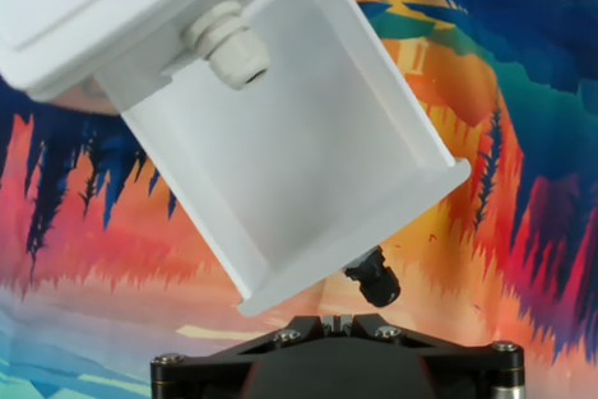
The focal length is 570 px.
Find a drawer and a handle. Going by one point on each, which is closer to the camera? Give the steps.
Drawer: at (292, 143), depth ~ 43.2 cm
Handle: at (374, 281), depth ~ 36.7 cm
Depths: 36.7 < 43.2
Answer: handle
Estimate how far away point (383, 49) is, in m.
0.347
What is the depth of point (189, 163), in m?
0.416
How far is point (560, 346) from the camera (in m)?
0.445
